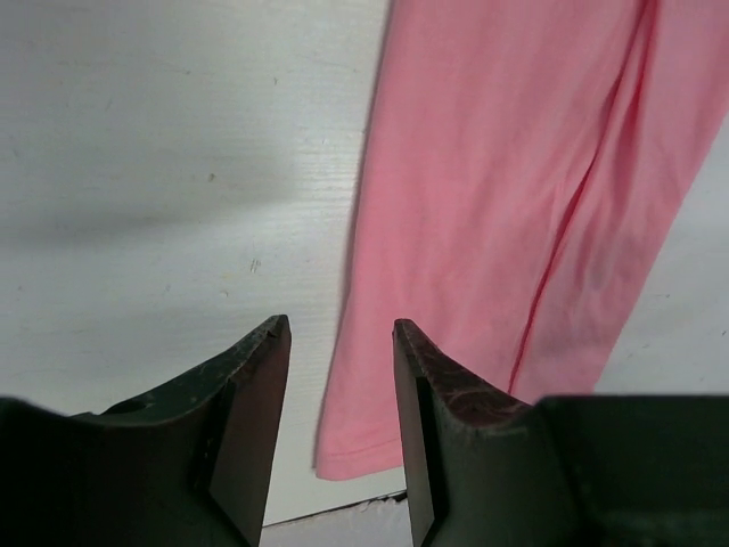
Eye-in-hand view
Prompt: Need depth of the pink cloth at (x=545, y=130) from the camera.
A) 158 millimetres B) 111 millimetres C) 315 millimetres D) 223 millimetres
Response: D) 223 millimetres

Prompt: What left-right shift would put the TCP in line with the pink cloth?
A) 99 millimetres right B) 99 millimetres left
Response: A) 99 millimetres right

